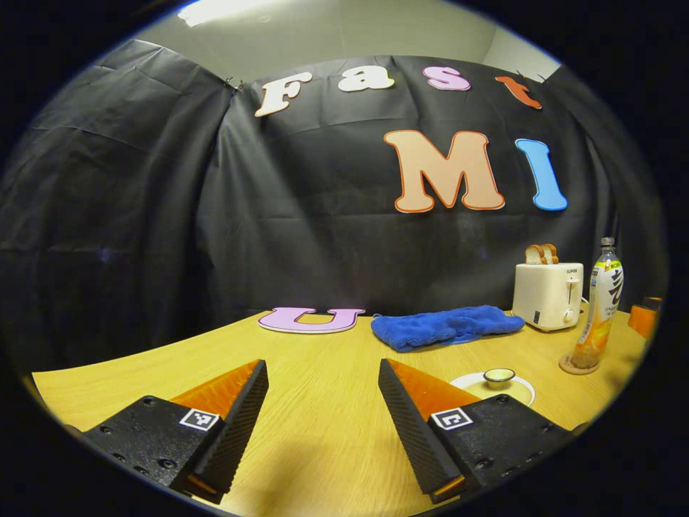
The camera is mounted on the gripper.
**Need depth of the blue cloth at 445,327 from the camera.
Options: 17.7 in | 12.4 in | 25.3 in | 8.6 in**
17.7 in

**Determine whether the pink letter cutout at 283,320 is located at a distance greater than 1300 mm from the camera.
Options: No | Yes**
No

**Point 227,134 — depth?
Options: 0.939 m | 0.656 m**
0.939 m

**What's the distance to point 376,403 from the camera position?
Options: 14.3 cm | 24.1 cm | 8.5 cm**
24.1 cm

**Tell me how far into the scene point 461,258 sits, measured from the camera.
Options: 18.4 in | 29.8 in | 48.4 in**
29.8 in

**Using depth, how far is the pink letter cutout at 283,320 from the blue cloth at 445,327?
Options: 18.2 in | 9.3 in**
18.2 in

